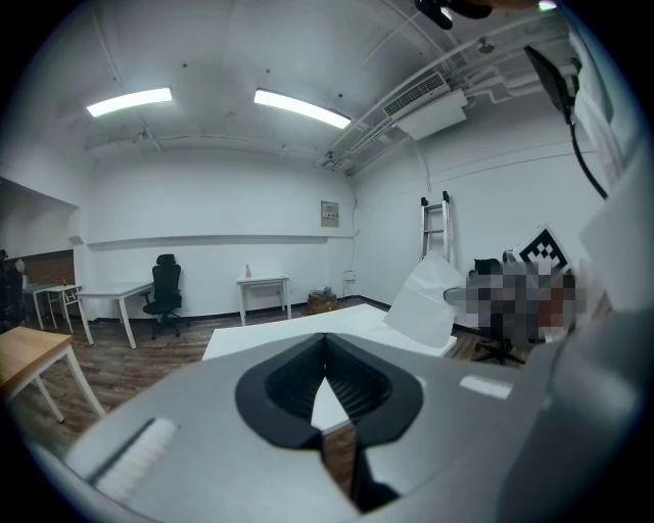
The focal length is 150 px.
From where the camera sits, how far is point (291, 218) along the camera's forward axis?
2522 mm

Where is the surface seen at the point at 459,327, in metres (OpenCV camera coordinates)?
(1.711, 0.834, 1.468)

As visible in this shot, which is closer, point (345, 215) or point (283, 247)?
point (283, 247)

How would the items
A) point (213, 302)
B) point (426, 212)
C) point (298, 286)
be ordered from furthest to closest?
1. point (298, 286)
2. point (213, 302)
3. point (426, 212)

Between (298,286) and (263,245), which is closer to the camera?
(263,245)

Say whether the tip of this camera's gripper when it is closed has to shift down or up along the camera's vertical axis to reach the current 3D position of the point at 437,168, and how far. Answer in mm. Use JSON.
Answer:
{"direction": "up", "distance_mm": 1271}

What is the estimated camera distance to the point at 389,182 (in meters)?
2.264

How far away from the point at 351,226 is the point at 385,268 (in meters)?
1.113

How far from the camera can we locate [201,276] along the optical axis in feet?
6.511

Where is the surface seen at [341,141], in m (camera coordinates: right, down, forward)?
(0.328, -1.976, 2.181)

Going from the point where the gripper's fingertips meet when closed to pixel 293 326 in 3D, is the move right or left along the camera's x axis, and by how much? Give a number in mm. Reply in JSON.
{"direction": "left", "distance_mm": 137}

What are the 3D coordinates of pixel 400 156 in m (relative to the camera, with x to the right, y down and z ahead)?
(1.229, -1.641, 2.021)

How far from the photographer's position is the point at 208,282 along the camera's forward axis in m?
2.038

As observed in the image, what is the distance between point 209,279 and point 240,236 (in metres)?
0.812

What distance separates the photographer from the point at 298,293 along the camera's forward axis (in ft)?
8.885

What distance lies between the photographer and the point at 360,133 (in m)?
1.974

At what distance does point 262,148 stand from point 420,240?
2.749 metres

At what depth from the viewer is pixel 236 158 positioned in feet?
6.651

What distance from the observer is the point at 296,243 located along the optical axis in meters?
2.644

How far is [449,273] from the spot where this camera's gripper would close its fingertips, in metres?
0.250

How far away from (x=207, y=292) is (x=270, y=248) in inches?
47.35

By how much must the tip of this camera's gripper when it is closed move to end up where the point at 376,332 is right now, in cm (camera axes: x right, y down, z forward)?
(21.3, 23.8, 46.5)

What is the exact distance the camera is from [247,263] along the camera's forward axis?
2.299 meters

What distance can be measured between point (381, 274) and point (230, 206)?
267.1 centimetres

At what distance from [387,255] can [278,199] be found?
202.3cm

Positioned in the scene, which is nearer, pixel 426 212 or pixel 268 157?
pixel 426 212

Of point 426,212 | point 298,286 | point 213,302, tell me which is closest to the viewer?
point 426,212
